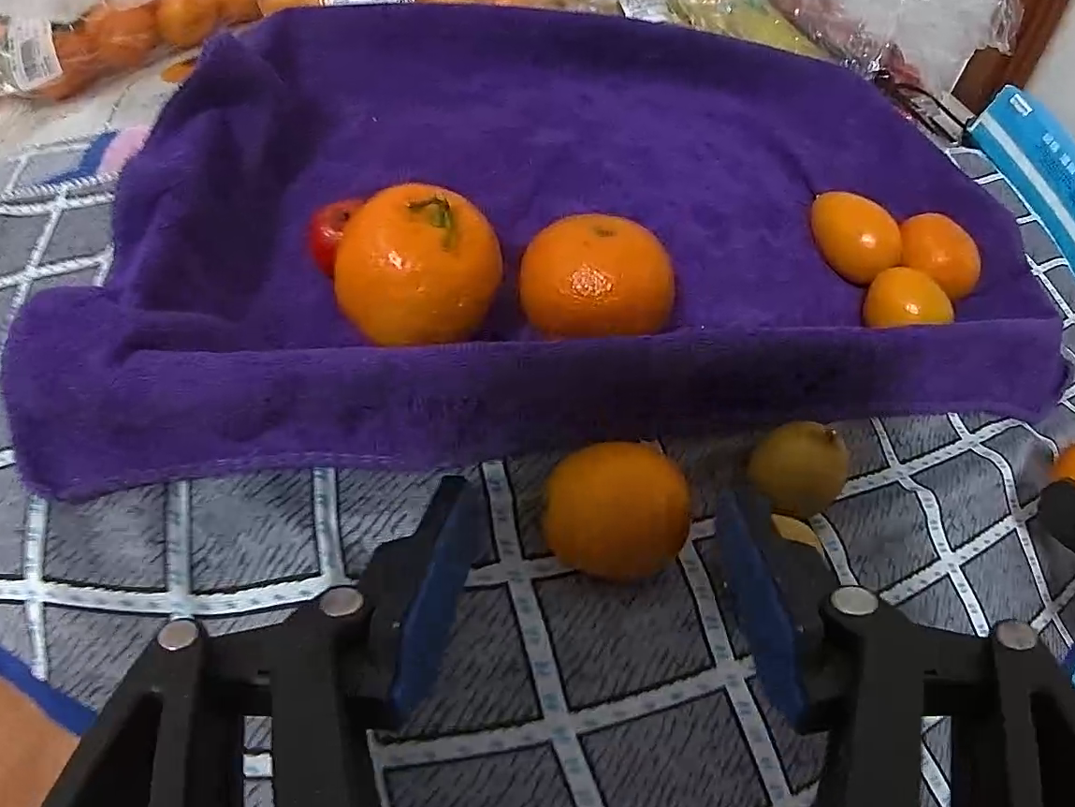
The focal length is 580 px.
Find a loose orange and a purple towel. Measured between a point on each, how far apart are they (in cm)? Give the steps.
Loose orange: pixel (617, 509), depth: about 11.6 cm
Purple towel: pixel (514, 135), depth: about 22.4 cm
Difference in the image plane: about 12.6 cm
Depth difference = 22.4 - 11.6 = 10.8 cm
Distance = sqrt(difference in the image plane^2 + depth difference^2) = sqrt(12.6^2 + 10.8^2) = 16.6 cm
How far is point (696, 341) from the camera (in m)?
0.132
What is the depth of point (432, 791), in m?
0.086
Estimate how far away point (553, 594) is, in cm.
12.4
